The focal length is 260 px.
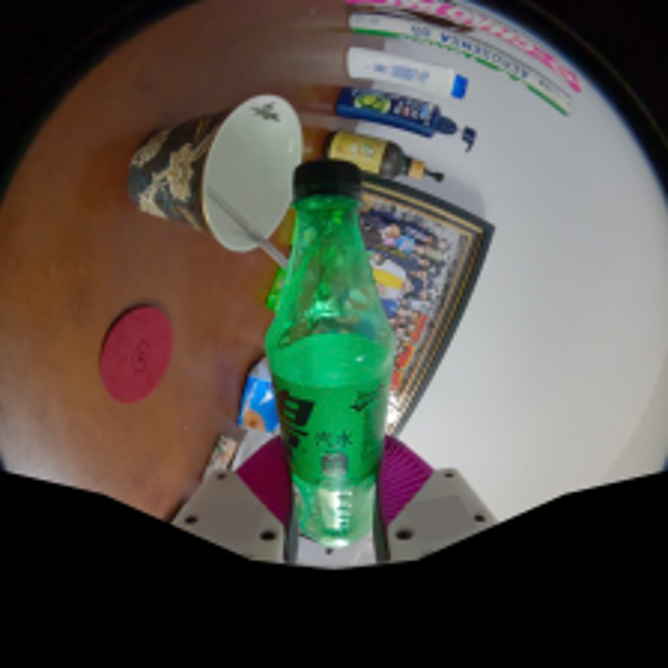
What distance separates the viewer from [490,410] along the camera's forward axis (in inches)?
24.99

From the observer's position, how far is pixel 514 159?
1.290ft

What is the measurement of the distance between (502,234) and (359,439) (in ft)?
1.98

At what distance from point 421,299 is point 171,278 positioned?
0.48m

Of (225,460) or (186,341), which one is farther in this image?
(225,460)

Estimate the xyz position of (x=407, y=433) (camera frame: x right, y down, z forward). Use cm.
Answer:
(21.8, 30.3, 72.4)

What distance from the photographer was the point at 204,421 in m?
0.34

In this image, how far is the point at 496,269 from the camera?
512 mm

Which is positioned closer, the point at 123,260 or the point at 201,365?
the point at 123,260

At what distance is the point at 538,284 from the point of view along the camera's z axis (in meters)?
0.49

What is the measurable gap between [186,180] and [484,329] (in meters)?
0.65

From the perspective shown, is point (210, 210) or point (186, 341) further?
point (186, 341)

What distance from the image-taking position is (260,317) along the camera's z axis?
0.43 meters

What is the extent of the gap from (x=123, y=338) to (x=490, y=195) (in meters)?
0.68

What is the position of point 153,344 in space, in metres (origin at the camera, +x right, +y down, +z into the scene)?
(-0.166, 0.010, 0.197)

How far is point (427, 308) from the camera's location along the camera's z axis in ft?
1.78

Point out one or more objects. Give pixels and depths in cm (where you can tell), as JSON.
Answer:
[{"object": "green plastic bottle", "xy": [326, 374]}, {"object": "black cap", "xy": [326, 183]}, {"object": "brown wooden table", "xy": [90, 225]}, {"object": "white paper cup", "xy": [234, 165], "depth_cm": 14.7}, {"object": "round red coaster", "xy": [141, 353], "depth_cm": 18.3}]

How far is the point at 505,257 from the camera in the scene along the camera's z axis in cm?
49.6
